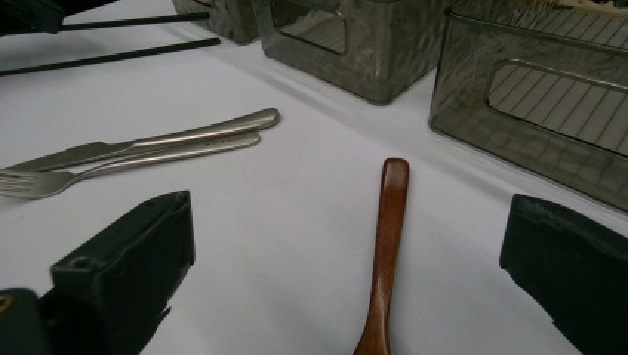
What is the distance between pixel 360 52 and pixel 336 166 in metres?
0.085

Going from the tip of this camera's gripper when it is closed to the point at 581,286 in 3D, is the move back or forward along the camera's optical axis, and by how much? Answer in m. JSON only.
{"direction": "back", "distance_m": 0.047}

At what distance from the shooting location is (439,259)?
0.510 ft

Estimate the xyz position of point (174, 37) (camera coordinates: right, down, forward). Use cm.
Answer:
(-16.2, -16.2, 37.1)

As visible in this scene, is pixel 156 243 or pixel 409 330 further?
pixel 409 330

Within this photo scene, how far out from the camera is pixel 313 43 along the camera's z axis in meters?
0.257

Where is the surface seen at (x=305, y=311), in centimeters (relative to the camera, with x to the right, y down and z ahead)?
(-0.4, 6.1, 14.6)

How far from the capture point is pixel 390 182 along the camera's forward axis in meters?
0.184

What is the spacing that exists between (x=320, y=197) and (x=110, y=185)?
0.470 feet

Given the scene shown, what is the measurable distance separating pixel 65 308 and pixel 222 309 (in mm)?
106

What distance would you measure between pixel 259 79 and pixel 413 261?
208mm

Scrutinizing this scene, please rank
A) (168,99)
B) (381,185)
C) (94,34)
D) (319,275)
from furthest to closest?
1. (94,34)
2. (168,99)
3. (381,185)
4. (319,275)

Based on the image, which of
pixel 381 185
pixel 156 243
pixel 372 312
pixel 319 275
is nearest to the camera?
pixel 156 243

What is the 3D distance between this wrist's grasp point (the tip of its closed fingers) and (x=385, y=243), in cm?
5.9

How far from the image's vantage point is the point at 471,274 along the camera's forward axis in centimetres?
14.9

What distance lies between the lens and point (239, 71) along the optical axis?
0.990 ft

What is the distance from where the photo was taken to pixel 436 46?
0.253m

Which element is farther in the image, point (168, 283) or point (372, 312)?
point (372, 312)

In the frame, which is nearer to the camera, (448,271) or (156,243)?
(156,243)

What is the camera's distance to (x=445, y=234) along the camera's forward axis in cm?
16.5

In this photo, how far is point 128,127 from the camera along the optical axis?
25.9 centimetres

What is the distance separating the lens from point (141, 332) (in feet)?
0.211

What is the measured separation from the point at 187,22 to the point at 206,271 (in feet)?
1.148

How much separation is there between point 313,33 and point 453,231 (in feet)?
0.657

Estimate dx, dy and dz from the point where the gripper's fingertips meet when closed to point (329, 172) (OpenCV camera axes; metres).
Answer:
(0.001, -0.010, 0.090)

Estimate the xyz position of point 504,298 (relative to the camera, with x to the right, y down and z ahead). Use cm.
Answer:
(8.3, 5.3, 14.0)

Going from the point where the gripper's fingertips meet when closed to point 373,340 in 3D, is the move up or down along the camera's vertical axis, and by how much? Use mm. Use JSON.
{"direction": "down", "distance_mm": 58}
